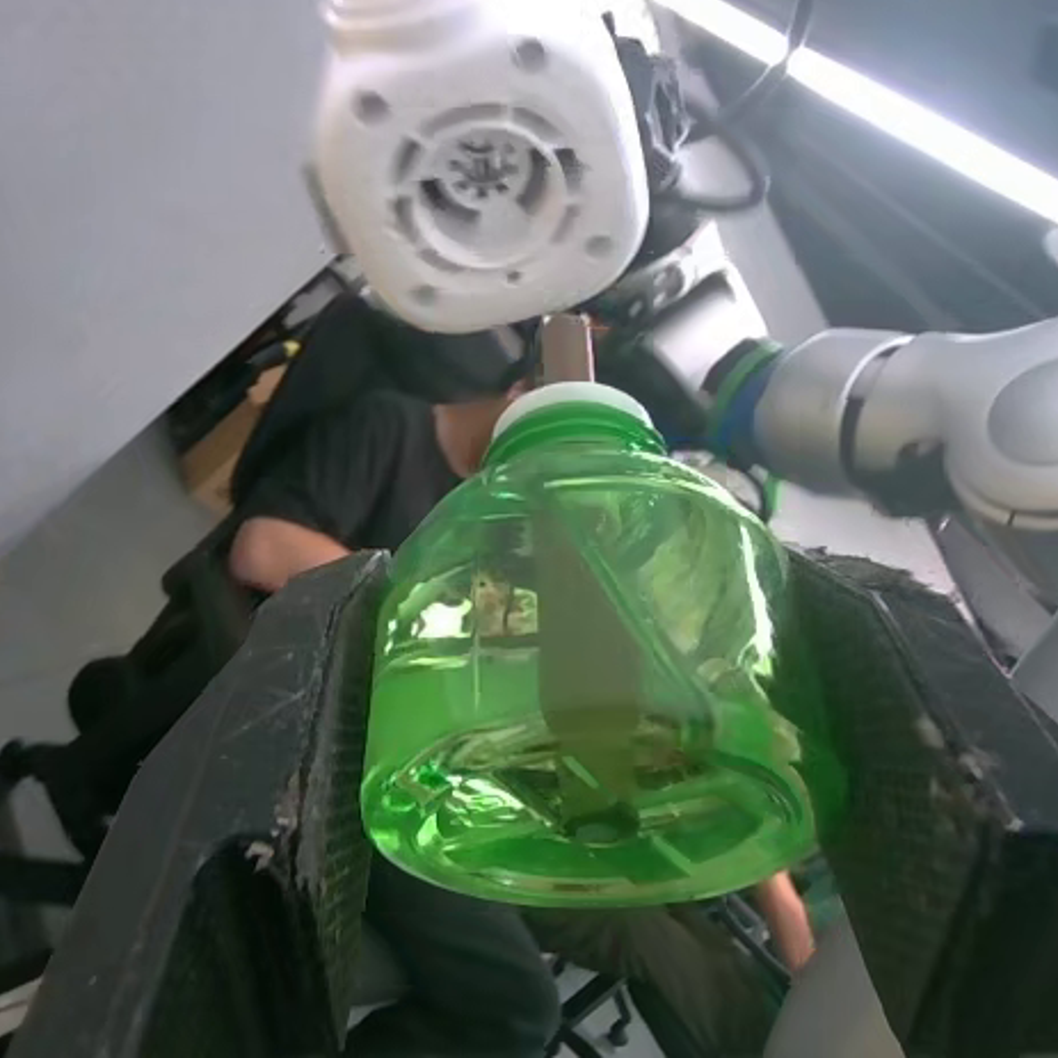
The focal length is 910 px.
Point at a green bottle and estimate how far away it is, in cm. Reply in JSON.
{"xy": [595, 725], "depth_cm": 7.3}
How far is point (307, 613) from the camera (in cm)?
8.2
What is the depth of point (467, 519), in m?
0.094
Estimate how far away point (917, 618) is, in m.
0.075
